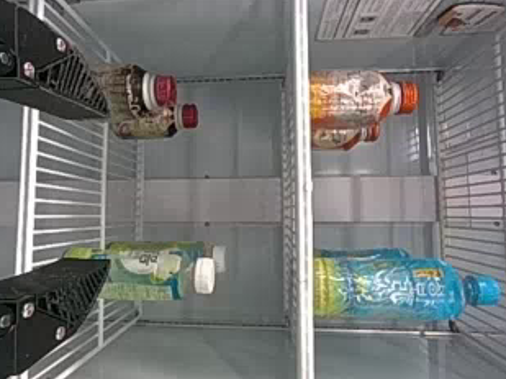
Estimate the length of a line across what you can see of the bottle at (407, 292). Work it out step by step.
Actual span ≈ 6.2 cm
Edge pixels: (407, 318), (408, 259)
Span in pixels = √((408 − 407)² + (318 − 259)²) = 59 px
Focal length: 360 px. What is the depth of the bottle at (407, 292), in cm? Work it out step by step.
Depth = focal length × actual span ÷ span in pixels = 360 × 6.2 ÷ 59 = 37.8 cm
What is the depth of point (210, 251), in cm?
52.1
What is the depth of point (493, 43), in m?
0.50
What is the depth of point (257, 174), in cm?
69.9
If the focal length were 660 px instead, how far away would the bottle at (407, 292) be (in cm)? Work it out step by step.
Depth = focal length × actual span ÷ span in pixels = 660 × 6.2 ÷ 59 = 69.4 cm
